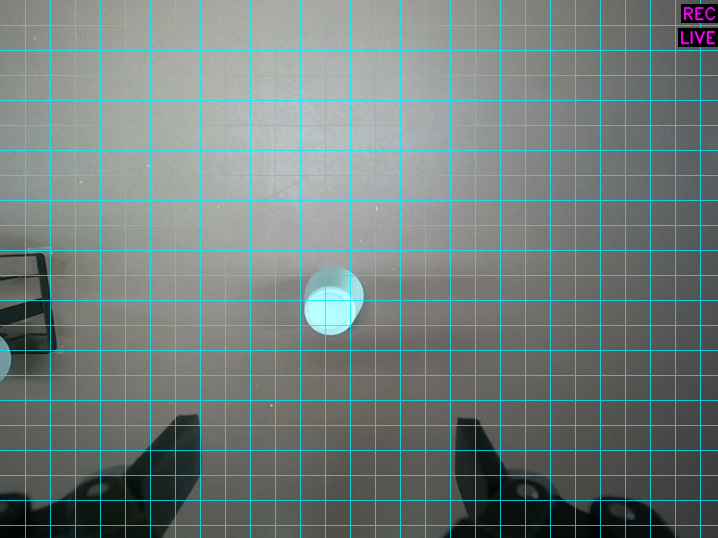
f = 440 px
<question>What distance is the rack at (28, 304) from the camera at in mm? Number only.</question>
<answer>526</answer>
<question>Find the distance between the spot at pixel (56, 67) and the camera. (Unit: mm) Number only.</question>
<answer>518</answer>
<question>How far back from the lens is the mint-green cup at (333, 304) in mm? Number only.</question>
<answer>478</answer>
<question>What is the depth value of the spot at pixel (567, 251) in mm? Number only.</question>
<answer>556</answer>
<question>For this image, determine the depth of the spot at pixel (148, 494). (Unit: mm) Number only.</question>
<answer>114</answer>
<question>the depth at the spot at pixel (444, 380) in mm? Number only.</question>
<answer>583</answer>
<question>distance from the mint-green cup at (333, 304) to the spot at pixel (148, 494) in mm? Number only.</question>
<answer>365</answer>
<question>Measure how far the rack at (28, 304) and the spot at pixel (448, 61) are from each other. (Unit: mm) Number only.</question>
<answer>590</answer>
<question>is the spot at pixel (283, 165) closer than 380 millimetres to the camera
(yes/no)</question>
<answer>No.</answer>
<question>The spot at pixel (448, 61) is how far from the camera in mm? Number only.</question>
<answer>518</answer>
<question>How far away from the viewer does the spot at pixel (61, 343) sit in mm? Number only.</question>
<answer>573</answer>
